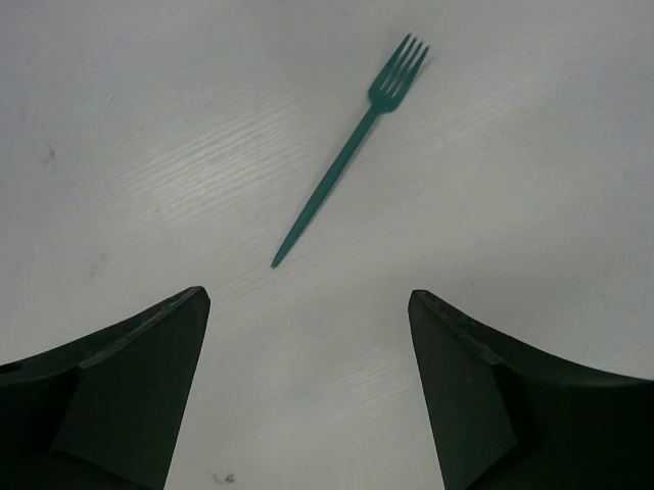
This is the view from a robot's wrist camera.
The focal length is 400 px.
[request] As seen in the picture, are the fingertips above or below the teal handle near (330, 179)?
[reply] below
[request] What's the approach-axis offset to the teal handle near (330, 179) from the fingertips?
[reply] 0.131 m
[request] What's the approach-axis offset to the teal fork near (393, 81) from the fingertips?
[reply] 0.176 m
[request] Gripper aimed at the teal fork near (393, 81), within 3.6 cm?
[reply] no
